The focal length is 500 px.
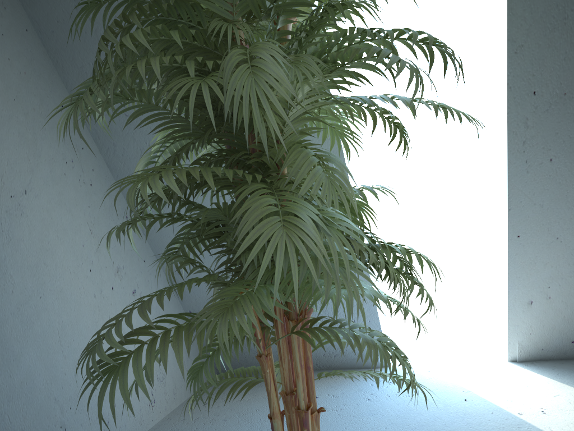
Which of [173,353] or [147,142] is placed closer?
[147,142]

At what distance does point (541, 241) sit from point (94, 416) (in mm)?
2116

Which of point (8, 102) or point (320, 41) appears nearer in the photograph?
point (320, 41)

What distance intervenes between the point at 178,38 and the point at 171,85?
0.12m

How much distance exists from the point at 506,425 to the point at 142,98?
1.90m

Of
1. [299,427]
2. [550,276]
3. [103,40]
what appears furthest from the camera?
[550,276]

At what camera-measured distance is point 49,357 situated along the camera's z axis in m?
1.87

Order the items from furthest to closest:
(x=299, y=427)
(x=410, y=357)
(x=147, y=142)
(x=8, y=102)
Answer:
(x=410, y=357) → (x=147, y=142) → (x=8, y=102) → (x=299, y=427)

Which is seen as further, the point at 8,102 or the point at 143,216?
the point at 8,102

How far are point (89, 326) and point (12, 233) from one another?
21.7 inches

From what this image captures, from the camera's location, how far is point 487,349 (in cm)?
300

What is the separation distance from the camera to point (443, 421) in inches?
84.1

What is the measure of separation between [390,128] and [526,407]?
158 cm

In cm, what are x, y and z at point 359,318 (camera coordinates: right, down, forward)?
(40, 57, 277)

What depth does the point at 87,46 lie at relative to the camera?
6.65 ft

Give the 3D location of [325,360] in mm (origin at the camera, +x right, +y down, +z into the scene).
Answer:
(235, 882, 3036)

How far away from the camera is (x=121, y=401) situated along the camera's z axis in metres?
2.26

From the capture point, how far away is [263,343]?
1.16m

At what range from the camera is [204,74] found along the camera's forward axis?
3.45 feet

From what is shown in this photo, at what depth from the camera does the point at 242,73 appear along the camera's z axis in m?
0.76

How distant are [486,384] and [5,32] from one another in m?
2.65

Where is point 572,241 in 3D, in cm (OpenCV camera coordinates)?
(131, 12, 227)

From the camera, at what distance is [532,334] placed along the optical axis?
267 centimetres
